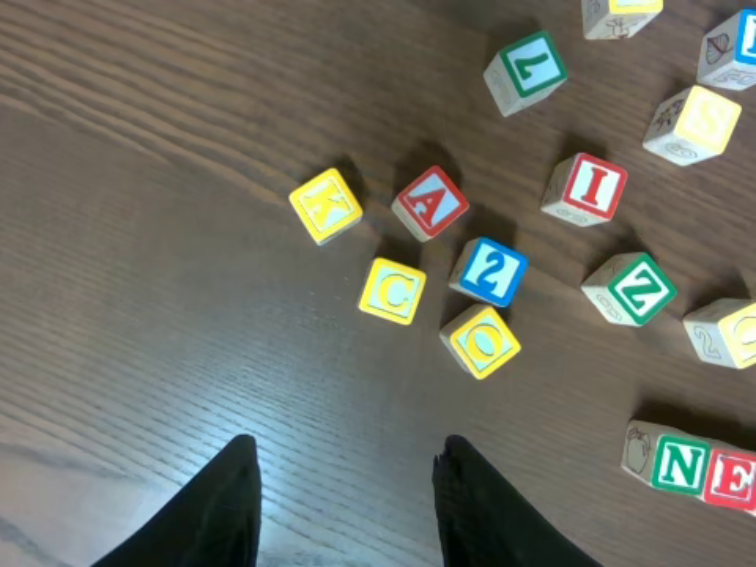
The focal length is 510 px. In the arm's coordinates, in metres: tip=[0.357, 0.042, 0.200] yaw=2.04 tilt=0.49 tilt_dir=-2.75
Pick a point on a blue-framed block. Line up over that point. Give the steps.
Blue-framed block: at (747, 52)
Where the gripper would land: (328, 352)
Offset right in the picture ≈ 0.228 m
Offset up in the picture ≈ 0.169 m
Picture right, in the arm's axes = (cos(yaw), sin(yaw)) = (cos(2.04), sin(2.04)) = (-0.452, 0.892)
Picture up, in the arm's axes = (-sin(yaw), cos(yaw)) = (-0.892, -0.452)
Move = offset right × picture right + offset up × picture up = 0.228 × (-0.452, 0.892) + 0.169 × (-0.892, -0.452) = (-0.254, 0.127) m
New position = tip + move = (0.357, 0.042) + (-0.254, 0.127) = (0.103, 0.169) m
Length of the move = √((-0.254)² + 0.127²) = 0.284 m
Lined up before moving (within 0.02 m)? 0.284 ≥ 0.02, so no
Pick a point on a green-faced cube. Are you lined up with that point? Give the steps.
Green-faced cube: at (523, 76)
Where the gripper would land: (328, 352)
Offset right in the picture ≈ 0.104 m
Offset up in the picture ≈ 0.154 m
Picture right, in the arm's axes = (cos(yaw), sin(yaw)) = (cos(2.04), sin(2.04)) = (-0.452, 0.892)
Picture up, in the arm's axes = (-sin(yaw), cos(yaw)) = (-0.892, -0.452)
Move = offset right × picture right + offset up × picture up = 0.104 × (-0.452, 0.892) + 0.154 × (-0.892, -0.452) = (-0.184, 0.023) m
New position = tip + move = (0.357, 0.042) + (-0.184, 0.023) = (0.173, 0.065) m
Length of the move = √((-0.184)² + 0.023²) = 0.185 m
Lined up (within 0.02 m)? 0.185 ≥ 0.02, so no
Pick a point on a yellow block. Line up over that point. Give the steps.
Yellow block: at (325, 202)
Where the gripper would land: (328, 352)
Offset right in the picture ≈ -0.003 m
Offset up in the picture ≈ 0.083 m
Picture right, in the arm's axes = (cos(yaw), sin(yaw)) = (cos(2.04), sin(2.04)) = (-0.452, 0.892)
Picture up, in the arm's axes = (-sin(yaw), cos(yaw)) = (-0.892, -0.452)
Move = offset right × picture right + offset up × picture up = -0.003 × (-0.452, 0.892) + 0.083 × (-0.892, -0.452) = (-0.073, -0.040) m
New position = tip + move = (0.357, 0.042) + (-0.073, -0.040) = (0.284, 0.002) m
Length of the move = √((-0.073)² + (-0.040)²) = 0.083 m
Lined up before moving (within 0.02 m)? 0.083 ≥ 0.02, so no
